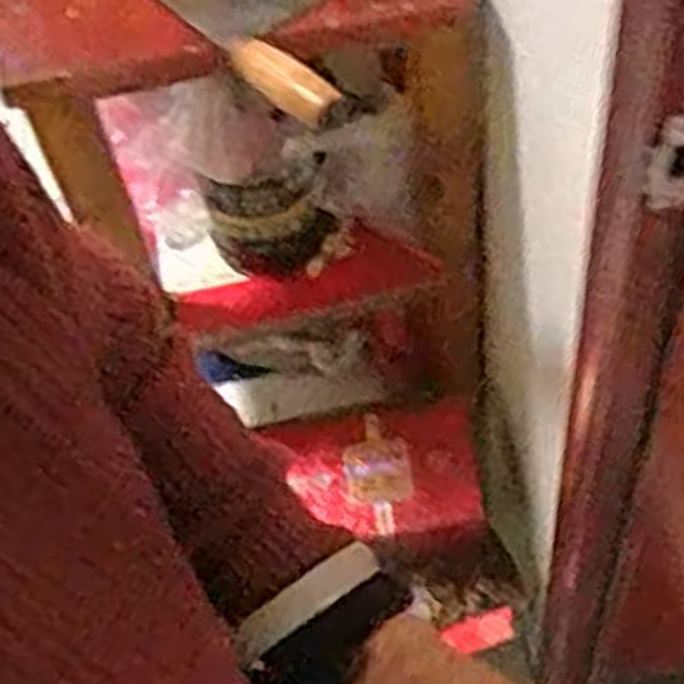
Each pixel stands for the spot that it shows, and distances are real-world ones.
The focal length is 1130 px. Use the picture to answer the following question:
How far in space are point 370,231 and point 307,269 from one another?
0.242ft

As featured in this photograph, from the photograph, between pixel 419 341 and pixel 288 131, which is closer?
pixel 288 131

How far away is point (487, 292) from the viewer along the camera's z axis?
1.139m

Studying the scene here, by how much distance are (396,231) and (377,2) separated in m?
0.317

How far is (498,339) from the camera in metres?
1.162

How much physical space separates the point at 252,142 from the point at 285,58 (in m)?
0.273

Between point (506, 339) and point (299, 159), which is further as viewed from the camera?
point (506, 339)

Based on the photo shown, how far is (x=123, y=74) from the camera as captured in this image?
3.064 feet

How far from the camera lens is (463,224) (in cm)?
109.2

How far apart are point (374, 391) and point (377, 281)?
0.205 metres

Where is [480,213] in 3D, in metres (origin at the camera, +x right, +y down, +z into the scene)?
(0.133, -0.123, 1.077)

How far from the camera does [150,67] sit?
36.21 inches

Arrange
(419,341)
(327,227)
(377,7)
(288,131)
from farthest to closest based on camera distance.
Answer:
(419,341), (327,227), (288,131), (377,7)

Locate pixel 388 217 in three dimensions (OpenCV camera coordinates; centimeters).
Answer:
(4.5, -12.0, 109.0)

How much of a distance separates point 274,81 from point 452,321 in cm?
51.1

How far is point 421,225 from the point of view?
1099mm

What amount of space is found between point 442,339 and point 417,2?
1.639 ft

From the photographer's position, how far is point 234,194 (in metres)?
1.036

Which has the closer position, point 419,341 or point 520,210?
point 520,210

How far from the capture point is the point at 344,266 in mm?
1143

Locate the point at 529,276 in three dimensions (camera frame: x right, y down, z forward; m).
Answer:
(0.181, -0.063, 1.081)

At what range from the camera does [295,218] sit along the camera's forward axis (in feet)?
3.501

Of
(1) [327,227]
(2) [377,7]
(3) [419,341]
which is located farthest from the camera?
(3) [419,341]
